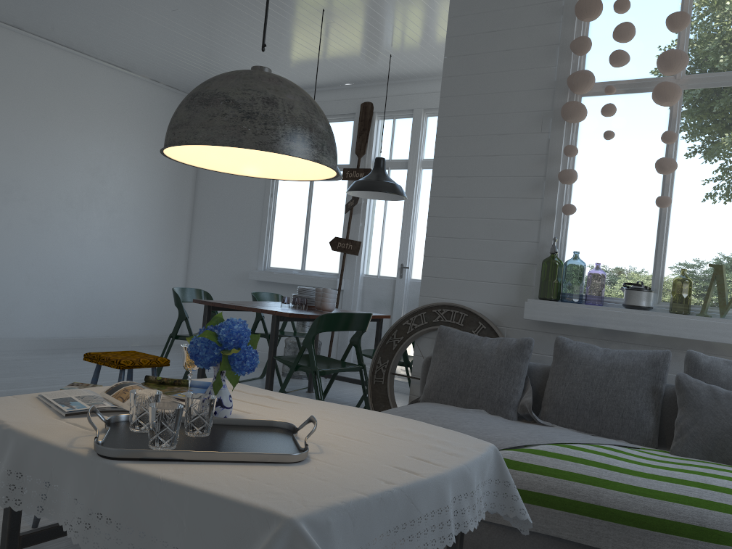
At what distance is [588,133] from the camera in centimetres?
425

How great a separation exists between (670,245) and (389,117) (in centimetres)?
459

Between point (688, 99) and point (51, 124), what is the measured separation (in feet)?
22.7

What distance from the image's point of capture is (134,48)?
7618 mm

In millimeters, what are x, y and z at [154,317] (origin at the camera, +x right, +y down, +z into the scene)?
(-3028, 614, 9206)

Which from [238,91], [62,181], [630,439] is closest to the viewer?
[238,91]

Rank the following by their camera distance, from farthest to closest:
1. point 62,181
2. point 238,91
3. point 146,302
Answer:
point 146,302 > point 62,181 > point 238,91

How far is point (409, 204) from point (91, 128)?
13.7ft

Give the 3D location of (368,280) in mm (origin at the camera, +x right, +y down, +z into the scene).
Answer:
(35, 72, 7898)

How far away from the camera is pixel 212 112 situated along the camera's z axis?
194cm

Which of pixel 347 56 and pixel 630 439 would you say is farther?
pixel 347 56

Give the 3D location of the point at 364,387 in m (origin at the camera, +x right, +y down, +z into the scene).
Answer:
(-0.01, 0.89, 5.05)

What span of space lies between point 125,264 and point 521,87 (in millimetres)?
6201

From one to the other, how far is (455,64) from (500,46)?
36cm

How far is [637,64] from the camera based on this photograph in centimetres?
412

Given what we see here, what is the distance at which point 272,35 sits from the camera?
673 cm

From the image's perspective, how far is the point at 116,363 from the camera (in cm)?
415

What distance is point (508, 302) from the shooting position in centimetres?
441

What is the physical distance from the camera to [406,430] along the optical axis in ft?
7.51

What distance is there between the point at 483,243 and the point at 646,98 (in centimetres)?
137

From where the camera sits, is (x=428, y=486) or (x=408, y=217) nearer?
(x=428, y=486)

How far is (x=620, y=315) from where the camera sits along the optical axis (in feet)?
12.6
